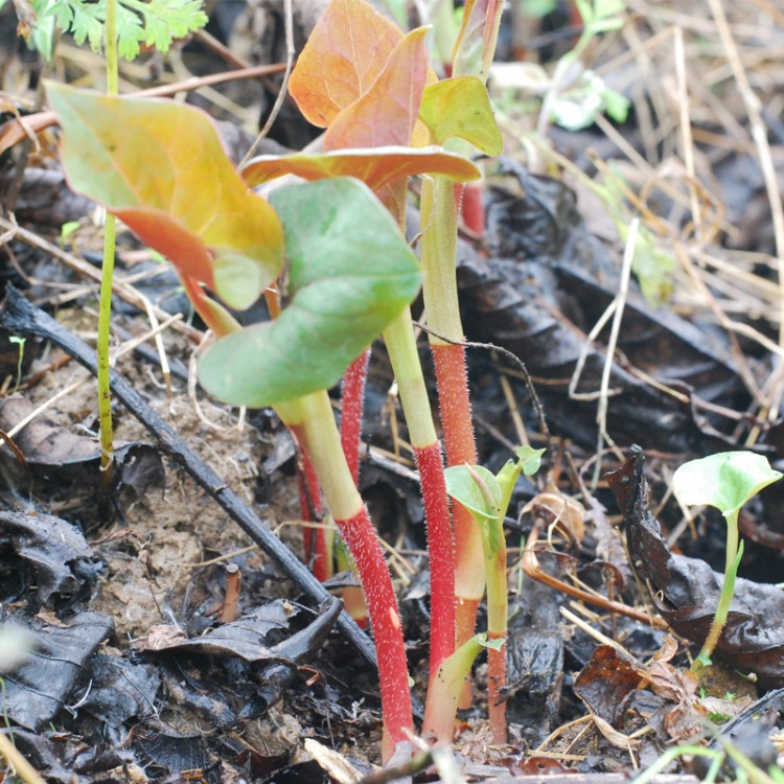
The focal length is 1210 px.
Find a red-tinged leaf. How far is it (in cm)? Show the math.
Pixel: (363, 166)
Edge pixels: (244, 168), (474, 164)
Apparent size = √((474 - 244)² + (168 - 164)²) = 230 px
Real size ≈ 4.0 cm
Distance = focal length · real size / apparent size = 1210 · 4.0 / 230 = 21.0 cm
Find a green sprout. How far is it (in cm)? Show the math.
Pixel: (492, 539)
Edge pixels: (486, 468), (497, 742)
Apparent size = √((497 - 486)² + (742 - 468)²) = 274 px
Real size ≈ 5.3 cm
Distance = focal length · real size / apparent size = 1210 · 5.3 / 274 = 23.4 cm
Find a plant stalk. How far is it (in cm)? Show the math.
Pixel: (363, 554)
Edge pixels: (309, 397), (407, 739)
Apparent size = √((407 - 309)² + (739 - 397)²) = 356 px
Real size ≈ 6.7 cm
Distance = focal length · real size / apparent size = 1210 · 6.7 / 356 = 22.8 cm
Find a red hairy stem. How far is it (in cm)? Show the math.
Pixel: (462, 516)
Edge pixels: (450, 344), (468, 705)
Apparent size = √((468 - 450)² + (705 - 344)²) = 361 px
Real size ≈ 7.4 cm
Distance = focal length · real size / apparent size = 1210 · 7.4 / 361 = 24.8 cm
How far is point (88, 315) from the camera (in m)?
0.324
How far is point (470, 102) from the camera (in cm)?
21.6
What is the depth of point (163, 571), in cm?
27.1
